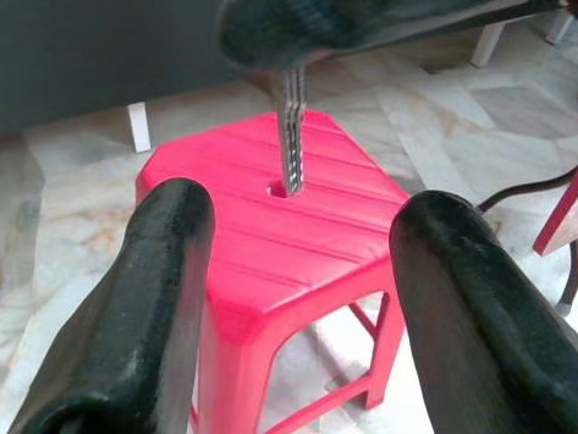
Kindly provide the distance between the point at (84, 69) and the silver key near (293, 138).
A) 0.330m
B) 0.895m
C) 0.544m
B

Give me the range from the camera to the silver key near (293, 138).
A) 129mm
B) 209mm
A

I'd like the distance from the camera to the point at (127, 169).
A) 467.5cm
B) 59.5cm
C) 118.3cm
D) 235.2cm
C

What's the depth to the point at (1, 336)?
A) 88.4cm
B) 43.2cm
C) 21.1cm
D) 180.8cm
A

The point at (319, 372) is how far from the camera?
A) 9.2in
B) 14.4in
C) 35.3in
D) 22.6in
C

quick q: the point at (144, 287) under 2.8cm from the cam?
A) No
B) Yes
A

